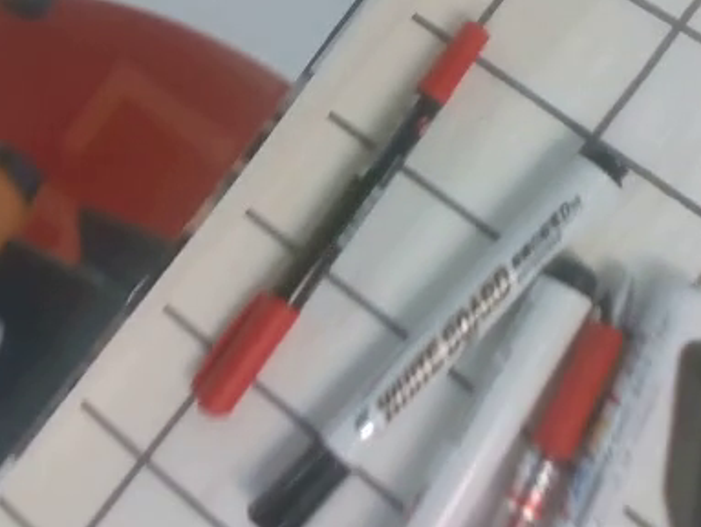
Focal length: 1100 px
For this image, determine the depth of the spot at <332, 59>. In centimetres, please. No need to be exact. 31
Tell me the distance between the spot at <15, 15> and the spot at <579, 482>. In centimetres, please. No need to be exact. 21
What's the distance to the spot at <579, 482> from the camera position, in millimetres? 304
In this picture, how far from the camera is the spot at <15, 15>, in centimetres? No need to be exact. 33
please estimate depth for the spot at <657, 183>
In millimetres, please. 318
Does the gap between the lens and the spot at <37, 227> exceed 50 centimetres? No.
